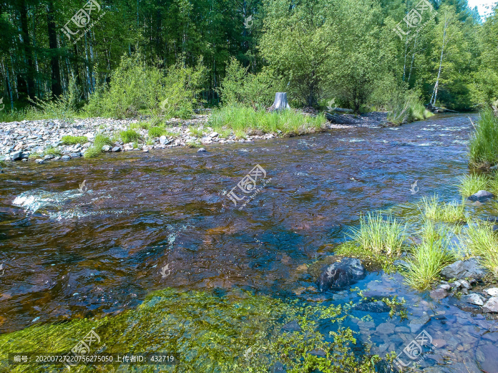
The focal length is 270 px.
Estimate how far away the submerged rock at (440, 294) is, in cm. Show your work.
Edges: (430, 296), (446, 291)
True span ≈ 19.3 cm
Apparent span = √((446 − 430)² + (296 − 291)²) = 17 px
Depth = focal length × true span / apparent span = 270 × 19.3 / 17 = 306.5 cm
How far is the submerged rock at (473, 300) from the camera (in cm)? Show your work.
Edges: (461, 295), (484, 301)
True span ≈ 24.4 cm
Apparent span = √((484 − 461)² + (301 − 295)²) = 24 px
Depth = focal length × true span / apparent span = 270 × 24.4 / 24 = 274.5 cm
